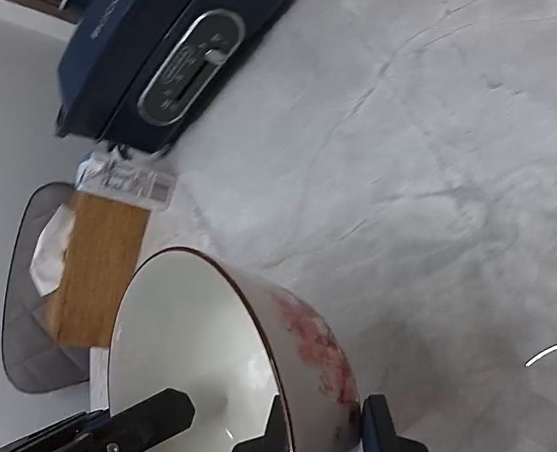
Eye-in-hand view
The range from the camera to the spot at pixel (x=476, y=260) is 193 millimeters.
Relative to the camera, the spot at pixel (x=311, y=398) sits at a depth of 96 millimeters.
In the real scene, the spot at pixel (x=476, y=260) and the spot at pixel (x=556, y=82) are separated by 118 millimeters, point to point.
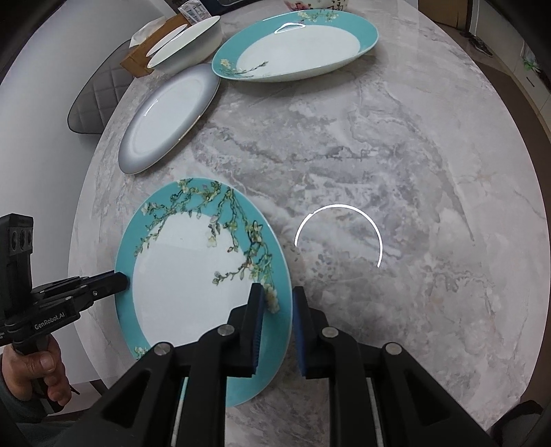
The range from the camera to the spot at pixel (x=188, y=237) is 162 millimeters.
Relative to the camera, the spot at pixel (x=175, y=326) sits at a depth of 155 millimeters.
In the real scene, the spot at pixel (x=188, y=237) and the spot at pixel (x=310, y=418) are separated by 178 millimeters, point to point.
